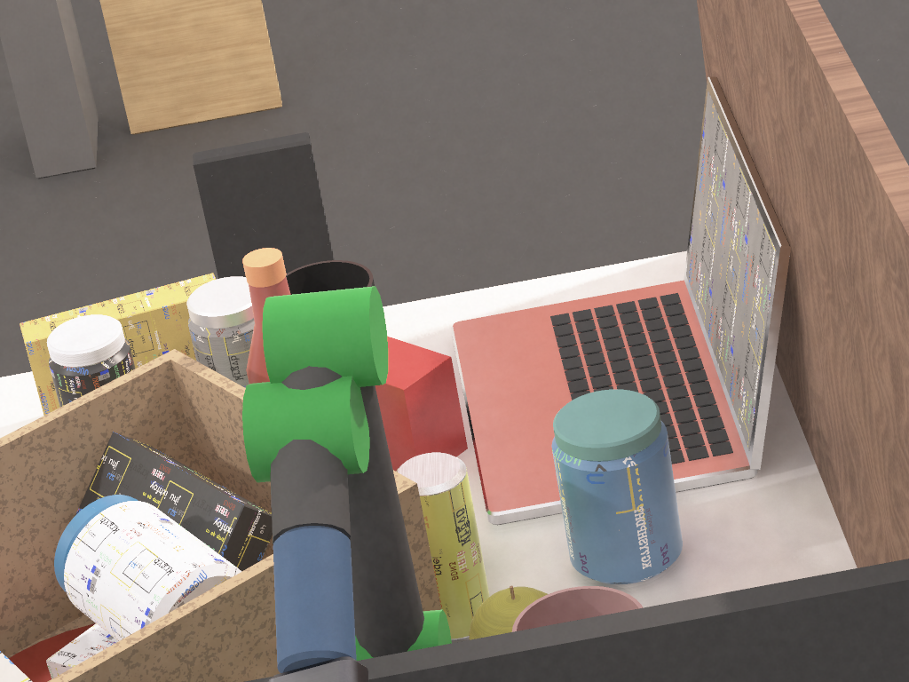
Of the two, the laptop at (644,345) and the can at (451,536), the farther is the laptop.
From the viewpoint of this photo, the jar at (616,487) is 2.05 meters away.
From the viewpoint of this photo, the spot at (717,166) is 2.32 meters away.
Between the spot at (288,521) and the spot at (741,139), the one lying at greater depth is the spot at (741,139).
